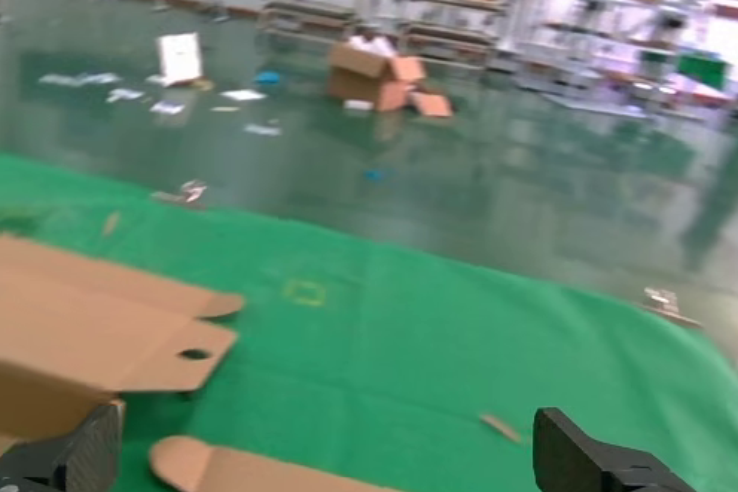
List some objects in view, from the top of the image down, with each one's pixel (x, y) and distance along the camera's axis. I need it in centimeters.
- blue plastic object: [265, 78], 464.5 cm
- brown cardboard box: [386, 83], 411.9 cm

